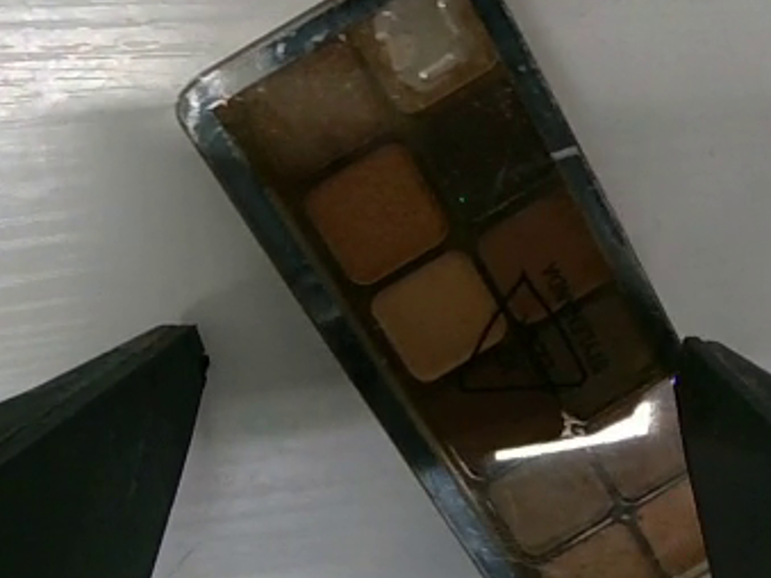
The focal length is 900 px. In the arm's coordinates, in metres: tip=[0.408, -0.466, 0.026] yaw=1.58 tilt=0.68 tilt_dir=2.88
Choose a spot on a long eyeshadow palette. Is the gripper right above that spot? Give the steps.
Long eyeshadow palette: at (458, 301)
Where the gripper would land: (428, 344)
Error right in the image ≈ 0.005 m
Error up in the image ≈ 0.007 m
Image right, in the arm's axes = (cos(yaw), sin(yaw)) = (cos(1.58), sin(1.58)) = (-0.009, 1.000)
Image up, in the arm's axes = (-sin(yaw), cos(yaw)) = (-1.000, -0.009)
Move = error right × image right + error up × image up = 0.005 × (-0.009, 1.000) + 0.007 × (-1.000, -0.009) = (-0.007, 0.005) m
Goal = tip + move = (0.408, -0.466) + (-0.007, 0.005) = (0.401, -0.461) m
Length of the move = √((-0.007)² + 0.005²) = 0.009 m
Lined up (within 0.02 m)? 0.009 < 0.02, so yes
